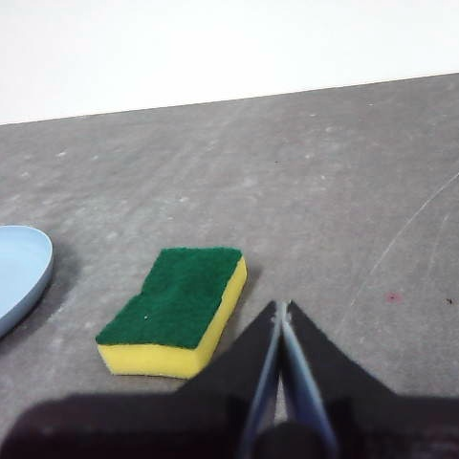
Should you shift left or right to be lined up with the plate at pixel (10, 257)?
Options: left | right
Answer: left
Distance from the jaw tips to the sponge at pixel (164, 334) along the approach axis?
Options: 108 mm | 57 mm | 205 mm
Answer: 108 mm
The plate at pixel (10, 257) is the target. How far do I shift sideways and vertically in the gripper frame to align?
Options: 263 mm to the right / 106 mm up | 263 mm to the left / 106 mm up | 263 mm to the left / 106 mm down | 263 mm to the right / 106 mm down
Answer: 263 mm to the left / 106 mm down
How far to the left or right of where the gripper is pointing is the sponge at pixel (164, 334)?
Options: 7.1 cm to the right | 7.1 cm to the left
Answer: 7.1 cm to the left
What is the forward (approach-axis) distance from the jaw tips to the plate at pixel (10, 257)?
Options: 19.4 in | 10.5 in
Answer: 10.5 in
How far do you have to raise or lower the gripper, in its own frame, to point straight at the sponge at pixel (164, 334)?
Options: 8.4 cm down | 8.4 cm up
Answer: 8.4 cm down
